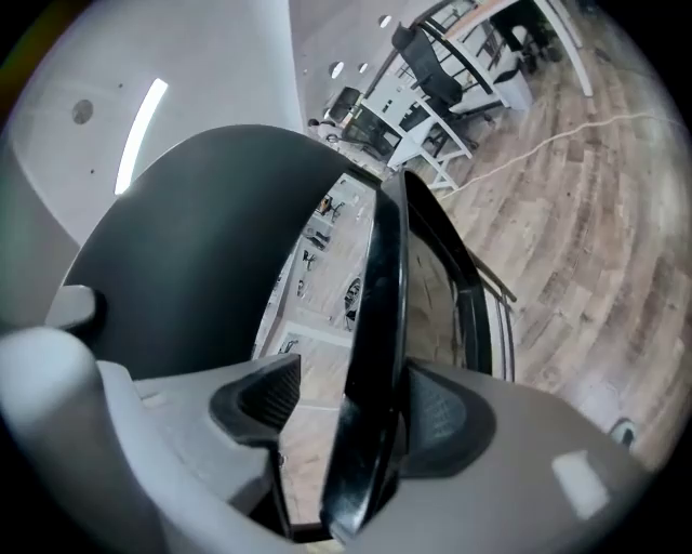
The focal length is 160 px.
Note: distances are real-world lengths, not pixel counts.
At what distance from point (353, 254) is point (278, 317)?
1869 millimetres

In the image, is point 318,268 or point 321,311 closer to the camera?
point 321,311

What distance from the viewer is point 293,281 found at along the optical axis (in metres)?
0.850

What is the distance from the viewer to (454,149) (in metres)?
1.094

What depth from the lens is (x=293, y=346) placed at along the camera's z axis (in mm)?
3191

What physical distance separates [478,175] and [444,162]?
40.4cm

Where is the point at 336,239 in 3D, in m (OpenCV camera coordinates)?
(-0.247, -0.834, 3.621)

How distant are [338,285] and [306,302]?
1.568 m

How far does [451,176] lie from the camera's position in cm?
108.2

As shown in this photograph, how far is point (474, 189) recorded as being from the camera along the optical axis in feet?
2.795

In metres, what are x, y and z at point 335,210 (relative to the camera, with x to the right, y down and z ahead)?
(-0.373, -2.058, 4.851)

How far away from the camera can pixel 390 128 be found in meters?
1.221

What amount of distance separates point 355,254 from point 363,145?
1352mm

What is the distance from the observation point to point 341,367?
1.580 meters

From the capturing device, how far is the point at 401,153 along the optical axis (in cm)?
105.3

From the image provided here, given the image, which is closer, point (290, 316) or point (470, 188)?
point (290, 316)

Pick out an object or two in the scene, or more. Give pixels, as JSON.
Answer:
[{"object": "thin black seat panel", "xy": [377, 325]}]
